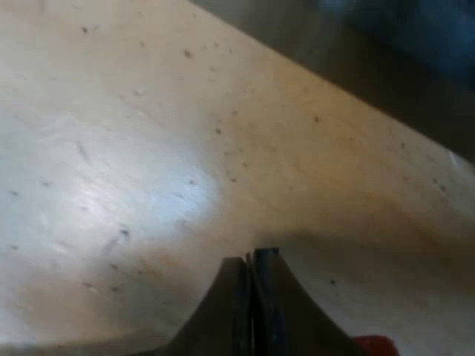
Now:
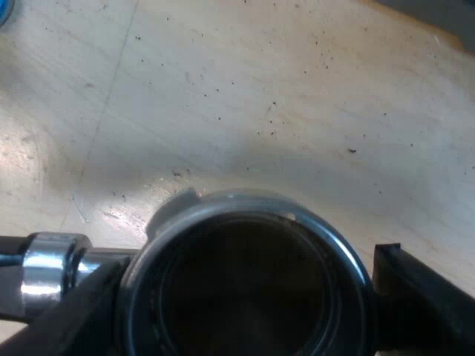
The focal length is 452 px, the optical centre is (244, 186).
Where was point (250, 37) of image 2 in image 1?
[75, 105]
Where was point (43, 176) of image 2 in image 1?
out of view
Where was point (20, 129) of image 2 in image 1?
out of view
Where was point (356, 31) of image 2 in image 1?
[288, 124]
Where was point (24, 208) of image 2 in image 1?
out of view
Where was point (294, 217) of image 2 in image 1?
moved
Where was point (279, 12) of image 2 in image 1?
[138, 65]
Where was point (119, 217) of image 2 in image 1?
out of view
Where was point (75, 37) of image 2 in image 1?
out of view
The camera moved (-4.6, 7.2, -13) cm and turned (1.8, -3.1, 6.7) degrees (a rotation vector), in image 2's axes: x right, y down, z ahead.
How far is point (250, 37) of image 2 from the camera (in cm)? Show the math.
In image 1: (75, 105)
Lens distortion: small
Corrected for the turn = (75, 105) rotated by (-1.8, 3.1, -6.7) degrees = (96, 139)
Parallax in x = 96 - 250 = -154 px
Pixels from centre = 96 - 244 = -148 px
Depth = (focal length × move right - pixels from centre × move ahead) / parallax = (452 × (-4.6) - (-148) × (-13)) / (-154) = (-2079.2 - 1924) / (-154) = -4003.2 / (-154) = 26.0 cm
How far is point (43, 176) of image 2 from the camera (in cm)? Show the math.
In image 1: out of view, so can't triangulate
Depth ≈ 27.6 cm
